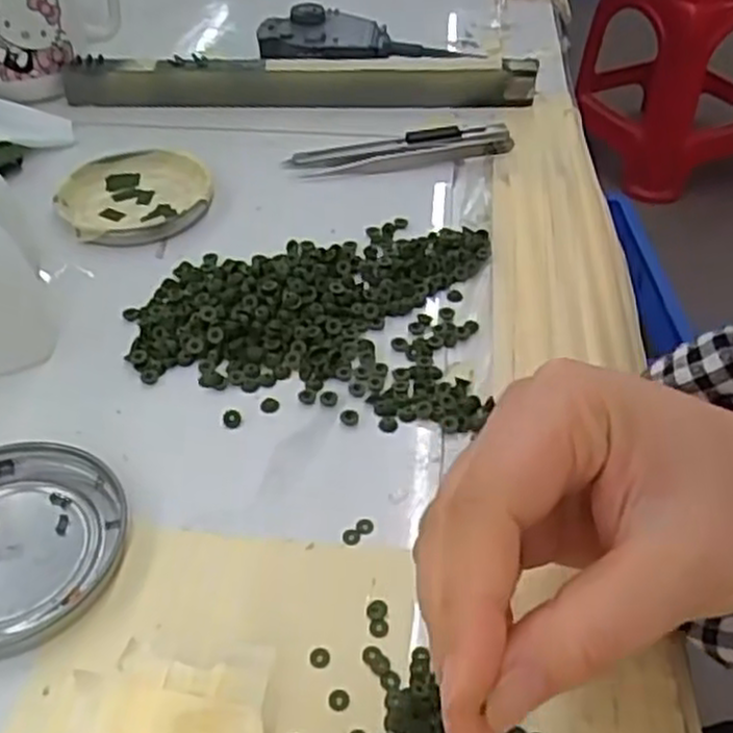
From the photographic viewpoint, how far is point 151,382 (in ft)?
1.095

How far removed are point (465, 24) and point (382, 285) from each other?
0.326 meters

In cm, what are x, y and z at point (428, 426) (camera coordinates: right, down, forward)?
(2.4, 2.3, 31.5)

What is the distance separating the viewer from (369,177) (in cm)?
45.6

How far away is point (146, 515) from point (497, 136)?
0.973 feet

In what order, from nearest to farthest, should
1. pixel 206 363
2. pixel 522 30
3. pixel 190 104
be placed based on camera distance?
pixel 206 363 → pixel 190 104 → pixel 522 30

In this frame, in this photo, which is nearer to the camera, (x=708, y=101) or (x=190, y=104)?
(x=190, y=104)

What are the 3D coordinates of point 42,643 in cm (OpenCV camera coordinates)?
(-9.9, 8.5, 25.2)

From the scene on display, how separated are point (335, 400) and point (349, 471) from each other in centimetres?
3.6

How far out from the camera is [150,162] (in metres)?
0.454

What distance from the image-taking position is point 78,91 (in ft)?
1.679

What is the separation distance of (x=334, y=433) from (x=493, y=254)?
130 mm

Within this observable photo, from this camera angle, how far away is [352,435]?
12.38 inches

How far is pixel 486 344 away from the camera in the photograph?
0.348 metres

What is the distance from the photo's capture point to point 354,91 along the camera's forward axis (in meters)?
0.505

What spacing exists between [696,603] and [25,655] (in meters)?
0.192

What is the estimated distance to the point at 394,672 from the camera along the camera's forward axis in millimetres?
245

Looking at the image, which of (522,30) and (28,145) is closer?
(28,145)

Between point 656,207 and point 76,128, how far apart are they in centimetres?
158.2

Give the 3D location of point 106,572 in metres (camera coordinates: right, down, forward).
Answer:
(-0.085, 0.067, 0.269)

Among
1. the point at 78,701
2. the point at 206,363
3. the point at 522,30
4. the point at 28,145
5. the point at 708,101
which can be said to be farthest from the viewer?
the point at 708,101

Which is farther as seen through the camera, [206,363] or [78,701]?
[206,363]

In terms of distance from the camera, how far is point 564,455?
19.2cm
